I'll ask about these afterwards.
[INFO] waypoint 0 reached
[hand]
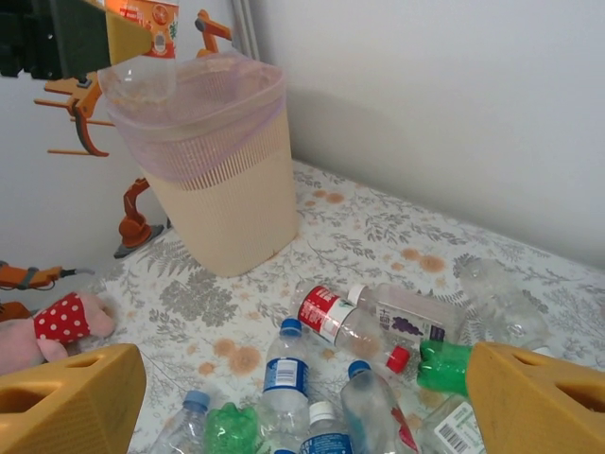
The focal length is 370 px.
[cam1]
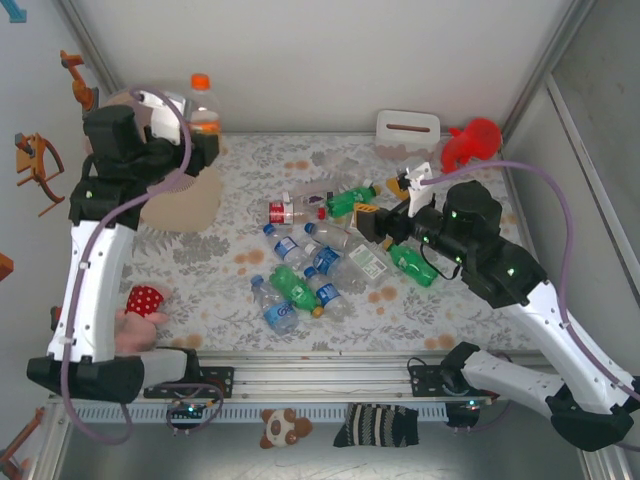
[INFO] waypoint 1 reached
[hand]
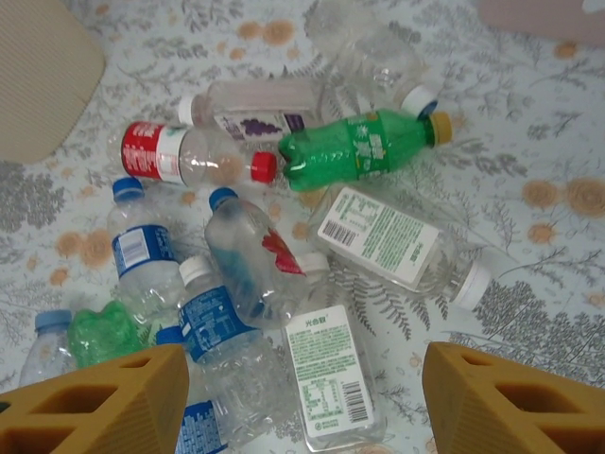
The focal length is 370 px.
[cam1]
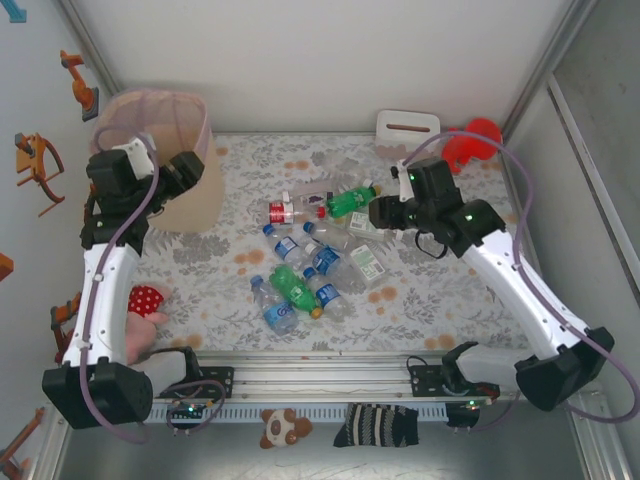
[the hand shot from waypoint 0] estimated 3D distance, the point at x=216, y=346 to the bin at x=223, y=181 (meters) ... 0.248
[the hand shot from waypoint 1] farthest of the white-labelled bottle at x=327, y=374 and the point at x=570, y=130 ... point at x=570, y=130
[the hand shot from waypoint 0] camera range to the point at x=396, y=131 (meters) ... 0.757
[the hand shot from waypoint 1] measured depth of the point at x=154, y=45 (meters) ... 0.507
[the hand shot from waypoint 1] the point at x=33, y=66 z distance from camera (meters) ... 0.418
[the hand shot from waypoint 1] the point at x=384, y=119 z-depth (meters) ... 0.333
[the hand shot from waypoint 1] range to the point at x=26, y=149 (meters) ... 0.462
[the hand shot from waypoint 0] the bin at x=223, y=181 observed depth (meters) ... 0.530
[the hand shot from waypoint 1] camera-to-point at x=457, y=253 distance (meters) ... 0.308
